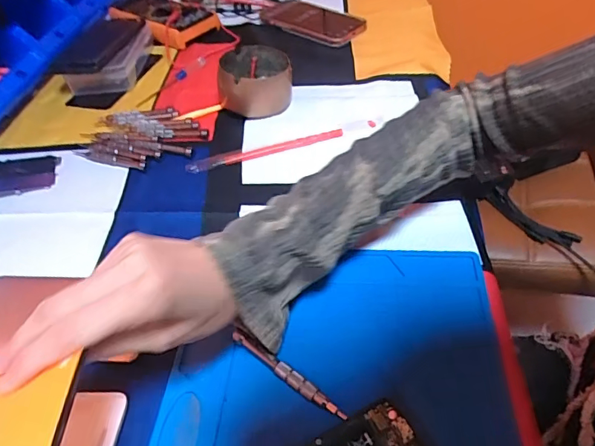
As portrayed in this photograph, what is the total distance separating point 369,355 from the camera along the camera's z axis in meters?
0.33

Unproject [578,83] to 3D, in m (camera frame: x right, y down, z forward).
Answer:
(0.174, -0.087, 0.284)

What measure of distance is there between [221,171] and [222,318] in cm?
23.8

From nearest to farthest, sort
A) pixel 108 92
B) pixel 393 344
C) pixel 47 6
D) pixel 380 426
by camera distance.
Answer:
pixel 380 426 → pixel 393 344 → pixel 108 92 → pixel 47 6

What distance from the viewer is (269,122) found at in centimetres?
53.8

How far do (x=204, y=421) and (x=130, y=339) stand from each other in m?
0.10

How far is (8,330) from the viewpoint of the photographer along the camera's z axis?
354 millimetres

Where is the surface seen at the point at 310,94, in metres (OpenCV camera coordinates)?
(0.016, -0.161, 0.572)

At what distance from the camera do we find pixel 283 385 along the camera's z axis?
1.017ft

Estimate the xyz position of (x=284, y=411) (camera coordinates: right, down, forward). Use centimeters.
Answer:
(-0.9, 12.4, 30.0)

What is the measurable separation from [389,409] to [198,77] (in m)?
0.52

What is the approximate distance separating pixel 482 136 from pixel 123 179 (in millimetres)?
355

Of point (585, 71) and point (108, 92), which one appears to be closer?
point (585, 71)

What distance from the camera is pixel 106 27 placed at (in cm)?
67.6

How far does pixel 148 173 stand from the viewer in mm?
488

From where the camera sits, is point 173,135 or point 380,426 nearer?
point 380,426

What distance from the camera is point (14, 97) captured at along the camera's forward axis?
594mm

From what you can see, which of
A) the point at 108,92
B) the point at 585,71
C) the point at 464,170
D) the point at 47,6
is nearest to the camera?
the point at 585,71

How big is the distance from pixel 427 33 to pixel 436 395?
22.86 inches

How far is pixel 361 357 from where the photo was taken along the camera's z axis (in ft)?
1.06

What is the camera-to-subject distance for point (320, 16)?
72.0 centimetres

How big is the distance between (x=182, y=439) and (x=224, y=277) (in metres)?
0.11

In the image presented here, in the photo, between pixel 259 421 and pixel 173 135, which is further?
pixel 173 135
